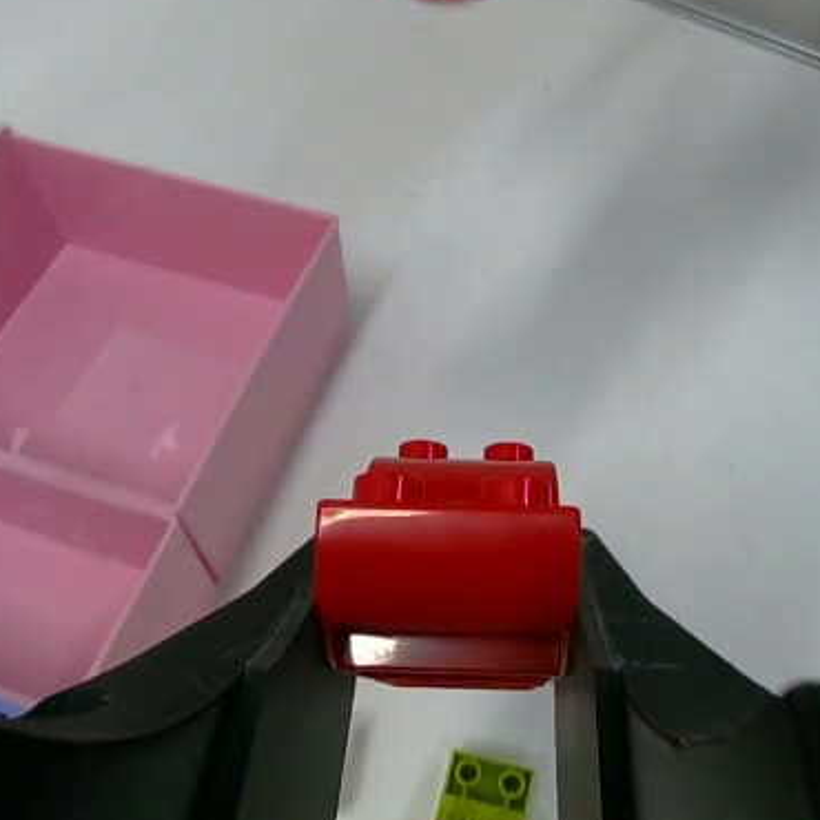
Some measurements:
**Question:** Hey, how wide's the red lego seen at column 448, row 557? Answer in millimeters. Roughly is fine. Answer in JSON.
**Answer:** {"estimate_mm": 33}

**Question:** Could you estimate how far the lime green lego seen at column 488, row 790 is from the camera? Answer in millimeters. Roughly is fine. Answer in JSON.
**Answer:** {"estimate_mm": 311}

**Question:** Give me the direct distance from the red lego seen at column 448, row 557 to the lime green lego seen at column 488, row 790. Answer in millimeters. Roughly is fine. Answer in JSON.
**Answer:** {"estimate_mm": 228}

